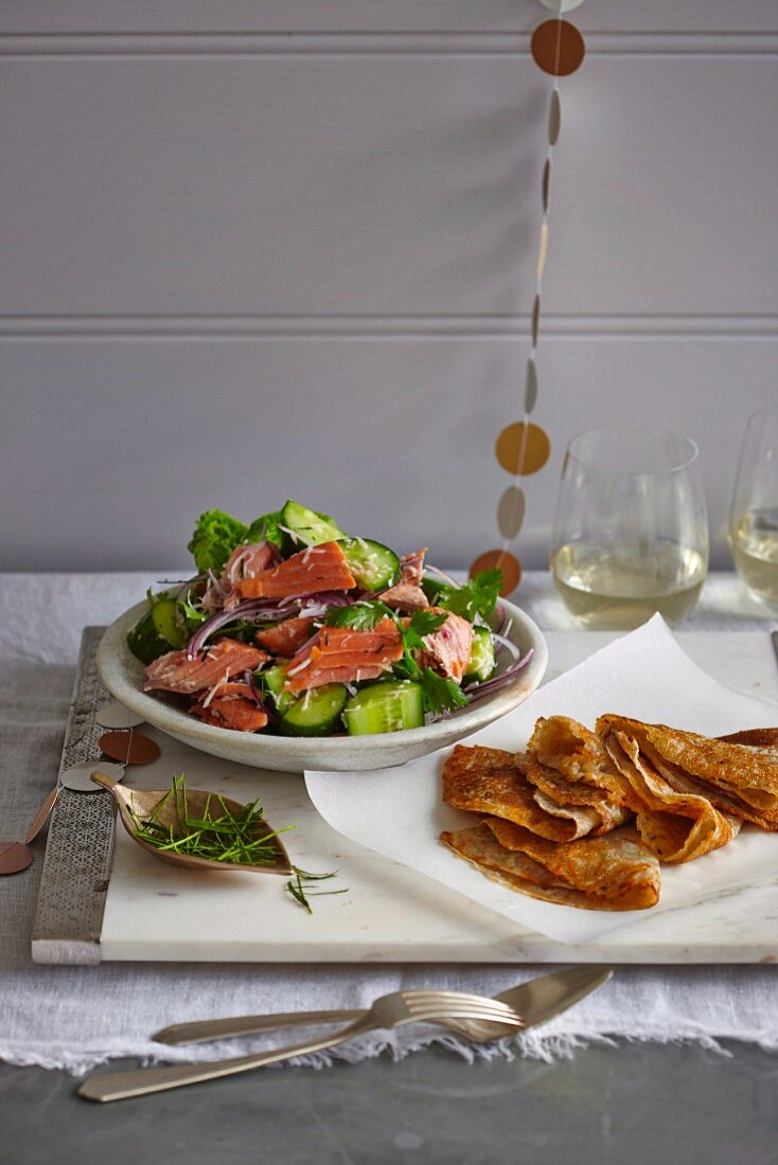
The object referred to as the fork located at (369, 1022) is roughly 7.9 inches long.
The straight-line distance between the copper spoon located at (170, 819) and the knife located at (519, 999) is 8.6 inches.
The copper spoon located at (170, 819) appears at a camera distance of 41.2 inches.
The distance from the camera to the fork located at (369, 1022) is 36.2 inches.
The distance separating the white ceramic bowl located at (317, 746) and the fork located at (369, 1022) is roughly 7.1 inches.
